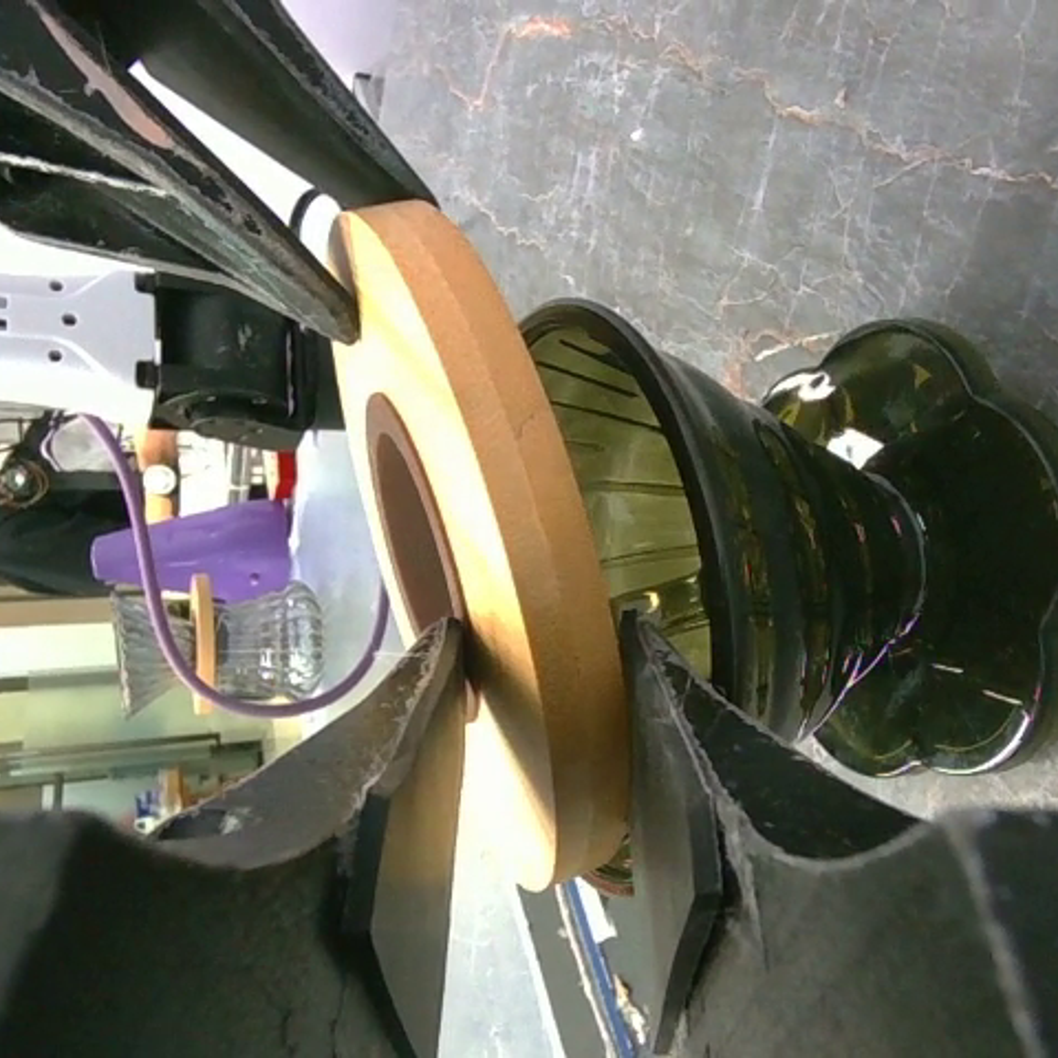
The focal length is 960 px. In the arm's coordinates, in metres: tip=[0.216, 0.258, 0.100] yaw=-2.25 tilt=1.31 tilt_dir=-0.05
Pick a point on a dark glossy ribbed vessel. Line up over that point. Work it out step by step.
Dark glossy ribbed vessel: at (847, 527)
Going straight down, the gripper lands at: (849, 624)
Offset right in the image ≈ -0.002 m
Offset up in the image ≈ 0.018 m
Image right, in the arm's axes = (cos(yaw), sin(yaw)) = (cos(-2.25), sin(-2.25)) = (-0.628, -0.778)
Image up, in the arm's axes = (-sin(yaw), cos(yaw)) = (0.778, -0.628)
Move = offset right · image right + offset up · image up = -0.002 · (-0.628, -0.778) + 0.018 · (0.778, -0.628) = (0.015, -0.010) m
New position = tip + move = (0.216, 0.258) + (0.015, -0.010) = (0.231, 0.248) m
Distance to move = √(0.015² + (-0.010)²) = 0.018 m
Lined up already (within 0.02 m)? 0.018 < 0.02, so yes
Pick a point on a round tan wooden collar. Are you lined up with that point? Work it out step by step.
Round tan wooden collar: at (463, 463)
Going straight down, the gripper lands at: (849, 624)
Offset right in the image ≈ 0.017 m, after correcting for the viewing angle (in raw pixels, the point is left of the landing spot)
Offset up in the image ≈ 0.025 m
Image right, in the arm's axes = (cos(yaw), sin(yaw)) = (cos(-2.25), sin(-2.25)) = (-0.628, -0.778)
Image up, in the arm's axes = (-sin(yaw), cos(yaw)) = (0.778, -0.628)
Move = offset right · image right + offset up · image up = 0.017 · (-0.628, -0.778) + 0.025 · (0.778, -0.628) = (0.009, -0.029) m
New position = tip + move = (0.216, 0.258) + (0.009, -0.029) = (0.225, 0.229) m
Distance to move = √(0.009² + (-0.029)²) = 0.030 m
Lined up (within 0.02 m)? 0.030 ≥ 0.02, so no
